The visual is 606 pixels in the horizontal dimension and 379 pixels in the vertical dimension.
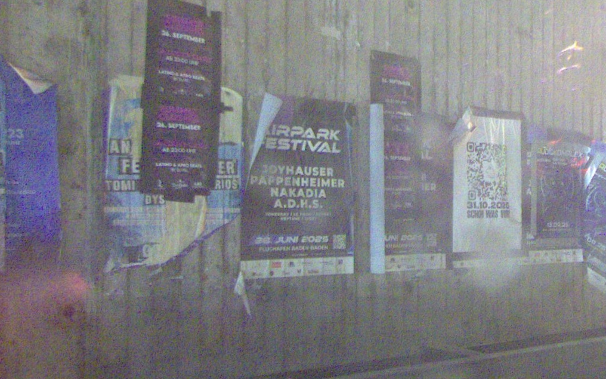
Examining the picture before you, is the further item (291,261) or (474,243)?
(474,243)

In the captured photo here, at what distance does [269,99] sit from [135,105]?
61cm

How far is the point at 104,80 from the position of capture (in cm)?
252

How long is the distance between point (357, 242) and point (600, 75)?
2250 millimetres

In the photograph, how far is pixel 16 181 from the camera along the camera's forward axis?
243 centimetres

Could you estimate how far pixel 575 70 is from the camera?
3805 millimetres

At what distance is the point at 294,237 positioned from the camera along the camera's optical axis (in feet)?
9.40

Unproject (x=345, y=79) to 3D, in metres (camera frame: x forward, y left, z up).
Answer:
(2.99, -0.22, 0.53)

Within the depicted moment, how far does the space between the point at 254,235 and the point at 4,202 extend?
101cm

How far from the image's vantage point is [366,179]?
301 centimetres

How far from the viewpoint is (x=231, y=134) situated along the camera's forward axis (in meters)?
2.76

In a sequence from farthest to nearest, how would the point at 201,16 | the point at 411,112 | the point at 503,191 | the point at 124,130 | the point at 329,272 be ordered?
the point at 503,191, the point at 411,112, the point at 329,272, the point at 201,16, the point at 124,130

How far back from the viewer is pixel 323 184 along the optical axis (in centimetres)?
297

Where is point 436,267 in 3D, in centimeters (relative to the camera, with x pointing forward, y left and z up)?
(324, -76, -42)

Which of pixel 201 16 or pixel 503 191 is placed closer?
pixel 201 16

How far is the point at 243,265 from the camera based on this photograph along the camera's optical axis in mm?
2749

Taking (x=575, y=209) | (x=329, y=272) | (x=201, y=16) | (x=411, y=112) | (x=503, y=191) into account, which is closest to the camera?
(x=201, y=16)

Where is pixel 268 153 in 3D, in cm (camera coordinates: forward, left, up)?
(282, 15, 16)

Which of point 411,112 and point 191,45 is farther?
point 411,112

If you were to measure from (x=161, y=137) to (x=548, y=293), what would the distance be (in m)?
2.57

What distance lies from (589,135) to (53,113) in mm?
3191

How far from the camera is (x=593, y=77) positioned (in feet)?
12.7

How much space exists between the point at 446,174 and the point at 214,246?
140 centimetres
